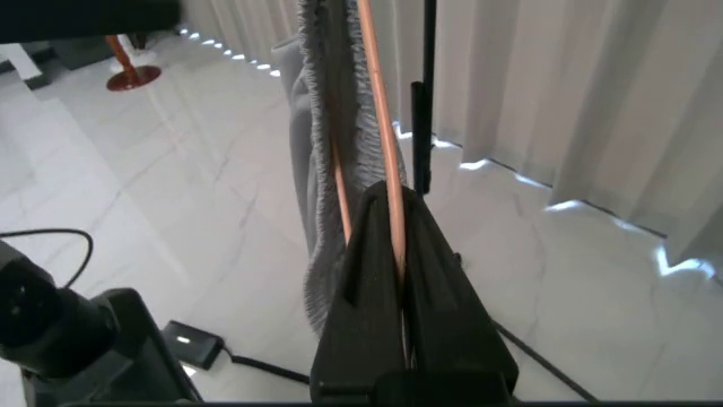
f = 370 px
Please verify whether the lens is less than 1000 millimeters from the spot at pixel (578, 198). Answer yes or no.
no
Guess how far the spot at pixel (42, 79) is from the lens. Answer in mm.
2830 millimeters
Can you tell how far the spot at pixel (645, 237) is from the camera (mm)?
1258 millimeters
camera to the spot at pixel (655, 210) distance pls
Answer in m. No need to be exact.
1.21 meters
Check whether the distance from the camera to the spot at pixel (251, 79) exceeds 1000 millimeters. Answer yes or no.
yes
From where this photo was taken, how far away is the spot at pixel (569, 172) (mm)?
1302 millimeters
